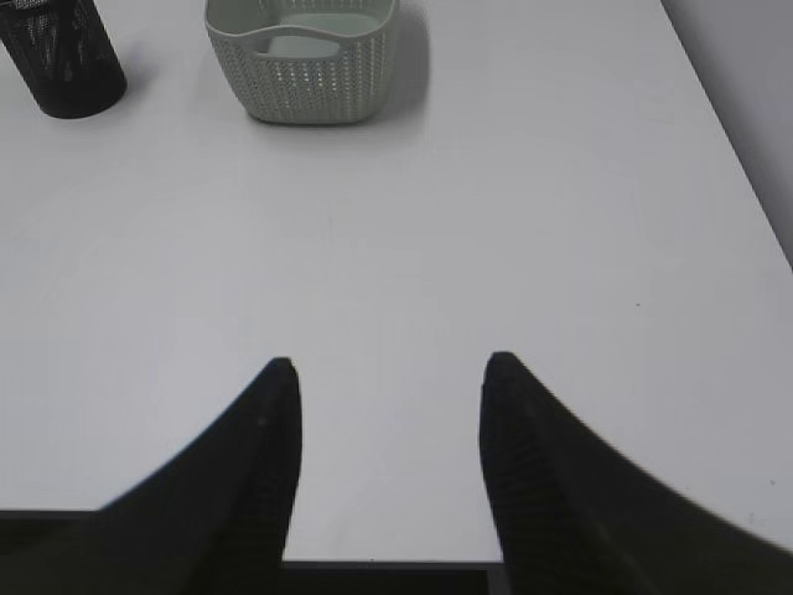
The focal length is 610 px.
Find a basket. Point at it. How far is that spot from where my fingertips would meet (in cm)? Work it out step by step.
Where the fingertips would meet: pixel (393, 402), depth ≈ 12.1 cm
Basket: pixel (301, 61), depth ≈ 45.4 cm
Ahead = object depth - fingertip depth = 45.4 - 12.1 = 33.3 cm
Right of the fingertips ≈ -7.2 cm
Down from the fingertips ≈ -18.4 cm
Total distance = sqrt(ahead^2 + right^2 + down^2) = sqrt(33.3^2 + (-7.2)^2 + (-18.4)^2) = 38.7 cm
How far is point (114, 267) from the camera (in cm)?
42.0
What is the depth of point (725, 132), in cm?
49.4
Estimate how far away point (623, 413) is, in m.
0.34
